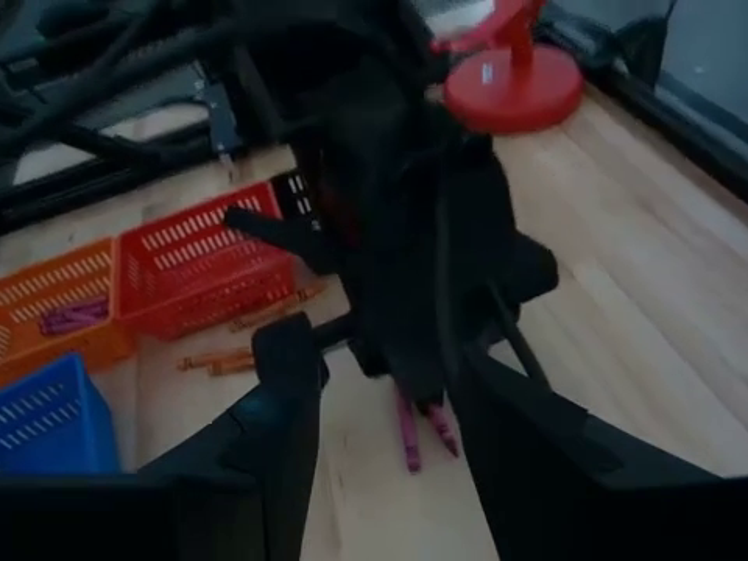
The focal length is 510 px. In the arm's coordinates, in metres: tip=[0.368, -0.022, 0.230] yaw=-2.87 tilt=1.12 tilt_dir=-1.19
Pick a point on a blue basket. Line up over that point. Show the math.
Blue basket: pixel (36, 429)
Going straight down, the gripper lands: below the image
Gap right in the image ≈ -0.310 m
Gap up in the image ≈ 0.125 m
Image right, in the arm's axes = (cos(yaw), sin(yaw)) = (cos(-2.87), sin(-2.87)) = (-0.963, -0.268)
Image up, in the arm's axes = (-sin(yaw), cos(yaw)) = (0.268, -0.963)
Move = gap right × image right + gap up × image up = -0.310 × (-0.963, -0.268) + 0.125 × (0.268, -0.963) = (0.332, -0.037) m
New position = tip + move = (0.368, -0.022) + (0.332, -0.037) = (0.700, -0.059) m
Distance to move = √(0.332² + (-0.037)²) = 0.334 m
Lined up to begin with (within 0.02 m)? 0.334 ≥ 0.02, so no
